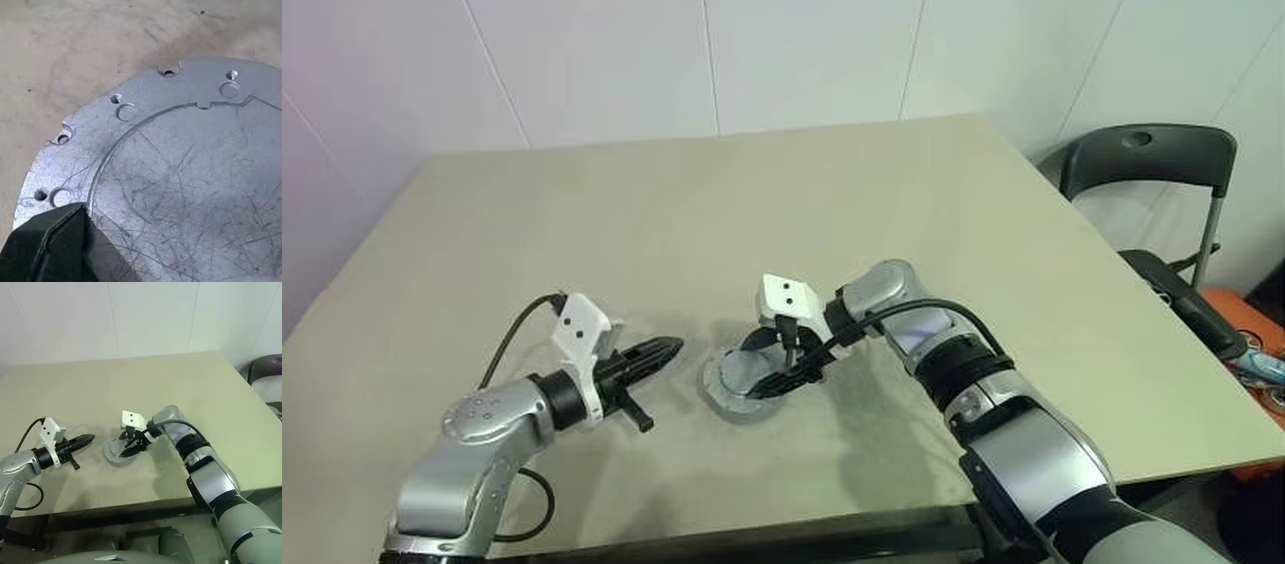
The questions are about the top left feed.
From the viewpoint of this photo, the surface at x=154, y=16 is 18.5 centimetres away.
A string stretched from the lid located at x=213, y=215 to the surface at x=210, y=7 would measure 11.3 centimetres.
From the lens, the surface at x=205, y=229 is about 9.7 centimetres away.
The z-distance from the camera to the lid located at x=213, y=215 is 9.9 centimetres.
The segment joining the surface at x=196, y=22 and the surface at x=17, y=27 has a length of 7.2 centimetres.
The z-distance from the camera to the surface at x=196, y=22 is 18.2 centimetres.
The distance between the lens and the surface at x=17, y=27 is 18.8 centimetres.
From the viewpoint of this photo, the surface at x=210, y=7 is 18.6 centimetres away.
